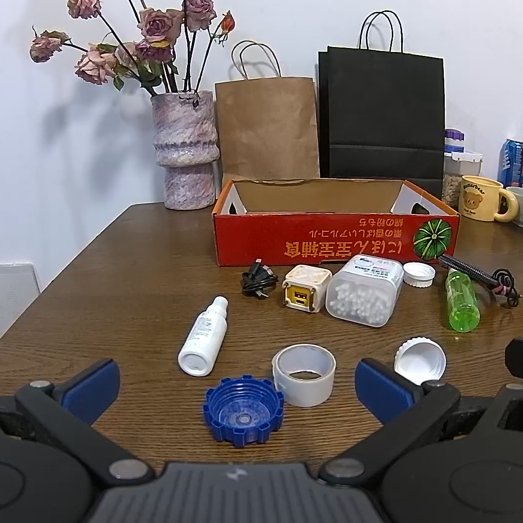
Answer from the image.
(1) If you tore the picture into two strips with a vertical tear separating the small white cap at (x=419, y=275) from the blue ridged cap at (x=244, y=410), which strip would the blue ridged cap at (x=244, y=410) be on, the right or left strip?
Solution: left
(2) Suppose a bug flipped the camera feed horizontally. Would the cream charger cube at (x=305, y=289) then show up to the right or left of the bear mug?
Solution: right
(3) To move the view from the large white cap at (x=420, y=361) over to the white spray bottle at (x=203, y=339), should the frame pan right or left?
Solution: left
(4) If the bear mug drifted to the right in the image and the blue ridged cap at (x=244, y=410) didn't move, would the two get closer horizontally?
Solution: no
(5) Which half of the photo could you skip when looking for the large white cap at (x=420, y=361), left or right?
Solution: left
